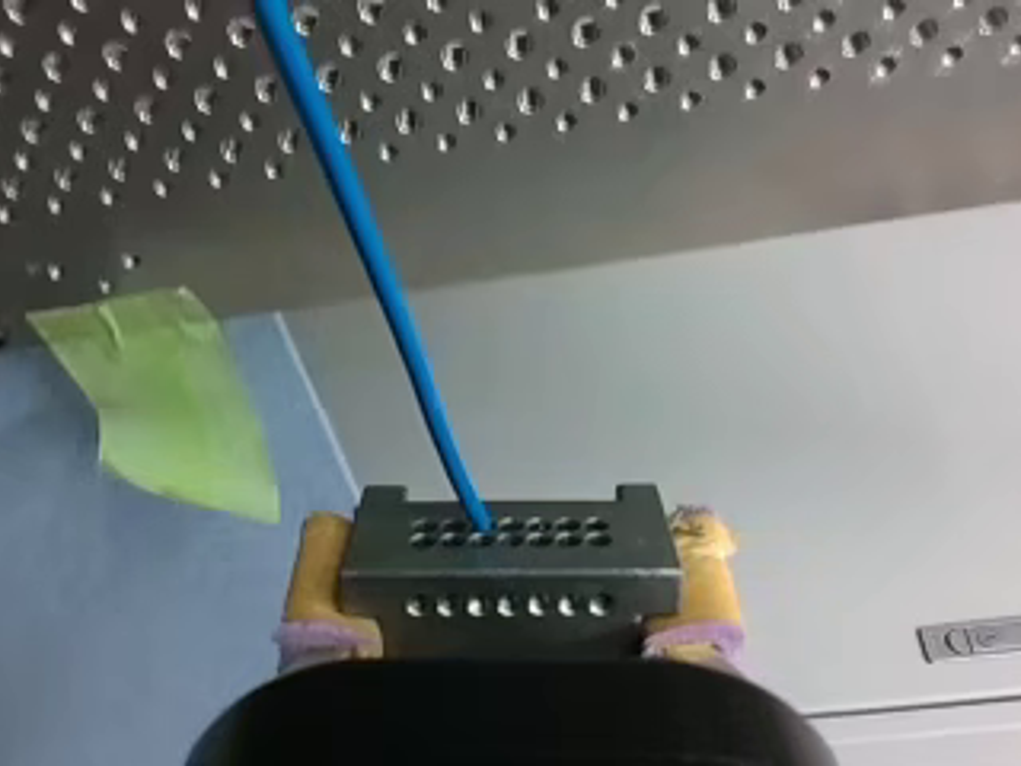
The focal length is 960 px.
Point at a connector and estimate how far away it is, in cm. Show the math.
Location: (508, 566)
Endpoints: (339, 571), (678, 571)
Span in pixels = 678 - 339 = 339 px
Physical span ≈ 4.0 cm
Distance from the camera = focal length · physical span / span in pixels = 960 · 4.0 / 339 = 11.3 cm
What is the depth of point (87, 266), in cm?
36.2
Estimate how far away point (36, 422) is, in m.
0.463
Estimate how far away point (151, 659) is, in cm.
59.0
